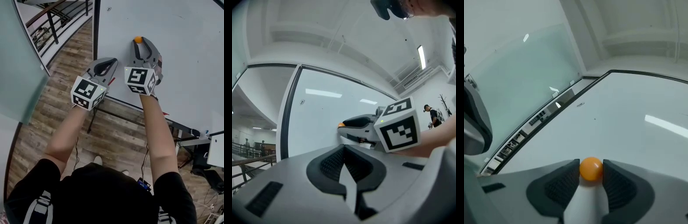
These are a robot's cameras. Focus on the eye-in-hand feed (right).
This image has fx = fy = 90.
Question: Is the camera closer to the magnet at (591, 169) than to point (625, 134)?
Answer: yes

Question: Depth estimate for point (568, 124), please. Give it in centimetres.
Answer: 20 cm

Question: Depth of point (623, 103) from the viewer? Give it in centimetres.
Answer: 17 cm

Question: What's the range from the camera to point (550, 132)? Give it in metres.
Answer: 0.20 m

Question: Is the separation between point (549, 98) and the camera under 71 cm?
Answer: no

